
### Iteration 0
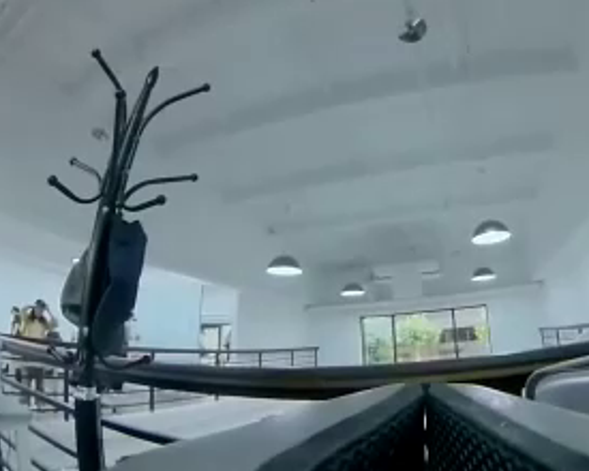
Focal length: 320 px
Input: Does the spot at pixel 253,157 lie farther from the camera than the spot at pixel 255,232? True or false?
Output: False
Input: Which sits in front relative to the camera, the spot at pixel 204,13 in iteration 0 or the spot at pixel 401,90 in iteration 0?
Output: The spot at pixel 204,13 in iteration 0

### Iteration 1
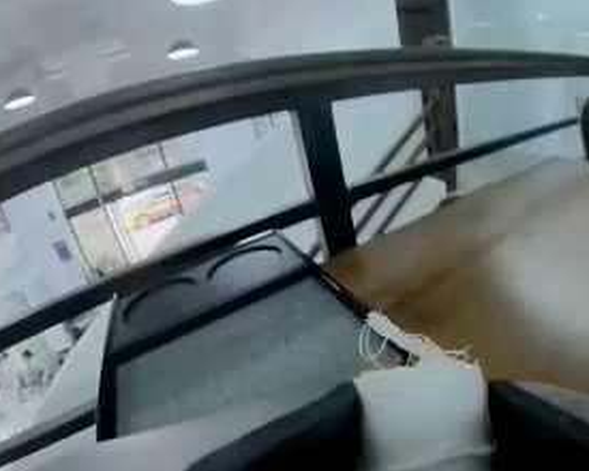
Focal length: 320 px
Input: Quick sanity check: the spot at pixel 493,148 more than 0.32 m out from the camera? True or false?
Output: True
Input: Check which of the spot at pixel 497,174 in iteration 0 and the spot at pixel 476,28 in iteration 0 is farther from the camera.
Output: The spot at pixel 497,174 in iteration 0

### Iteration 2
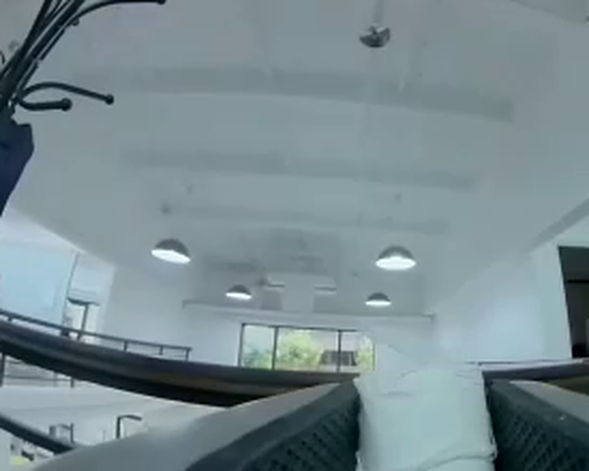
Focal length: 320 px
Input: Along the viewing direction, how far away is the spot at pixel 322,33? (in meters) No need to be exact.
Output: 2.9 m
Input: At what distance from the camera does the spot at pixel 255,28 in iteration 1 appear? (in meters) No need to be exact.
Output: 4.9 m
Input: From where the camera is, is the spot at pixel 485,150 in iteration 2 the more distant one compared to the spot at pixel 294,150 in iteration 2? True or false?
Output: False
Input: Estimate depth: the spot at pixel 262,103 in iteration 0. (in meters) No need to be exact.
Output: 4.1 m
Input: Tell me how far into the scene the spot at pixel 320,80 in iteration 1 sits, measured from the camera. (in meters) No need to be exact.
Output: 0.4 m
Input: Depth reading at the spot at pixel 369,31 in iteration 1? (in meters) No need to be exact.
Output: 3.3 m
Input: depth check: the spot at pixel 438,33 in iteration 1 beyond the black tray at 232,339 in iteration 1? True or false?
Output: True
